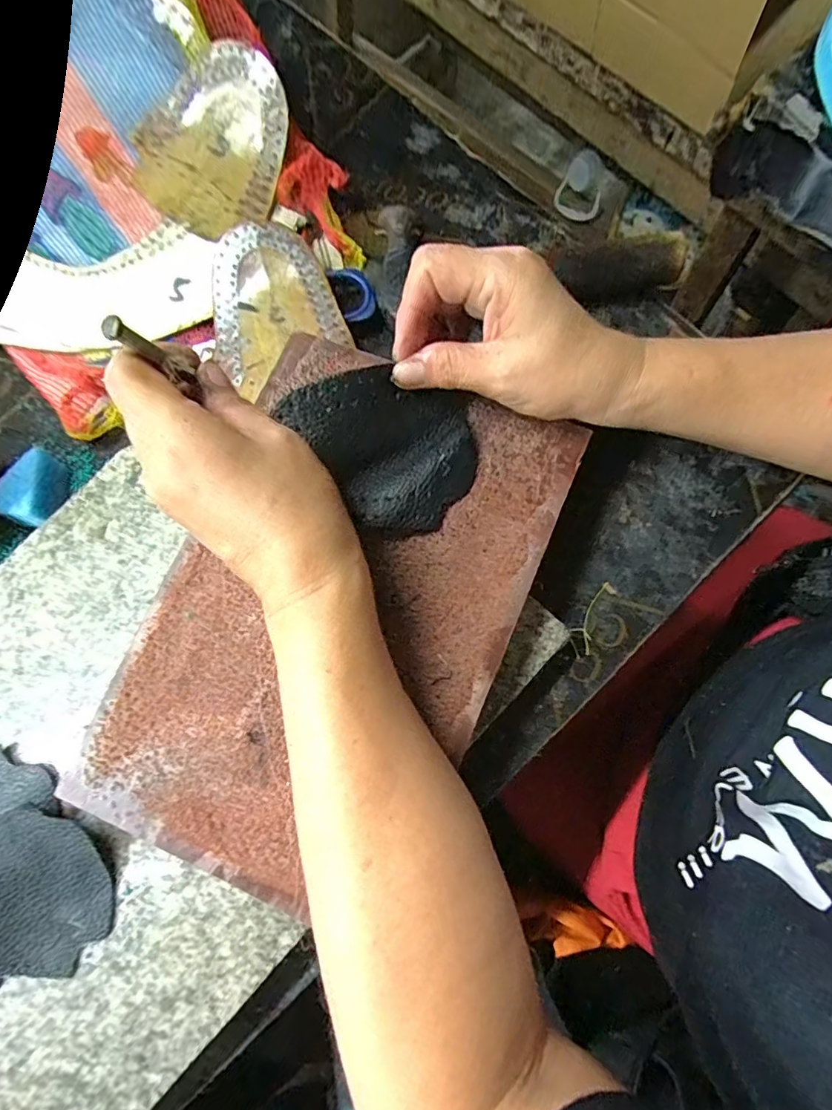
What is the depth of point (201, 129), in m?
0.303
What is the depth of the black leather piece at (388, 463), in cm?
25.4
